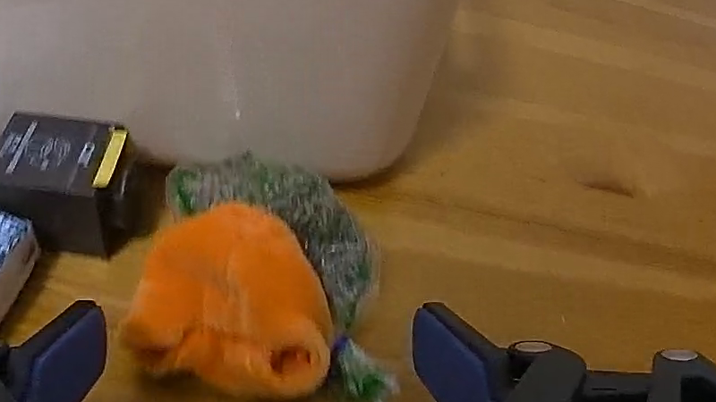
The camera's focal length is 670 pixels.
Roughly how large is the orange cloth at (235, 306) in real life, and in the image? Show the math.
Real size ≈ 5.2 cm
Edges: (214, 387), (261, 209)
Apparent size = √((261 − 214)² + (387 − 209)²) = 184 px
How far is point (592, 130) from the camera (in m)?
0.279
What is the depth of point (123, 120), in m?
0.217
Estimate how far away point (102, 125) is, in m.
0.213
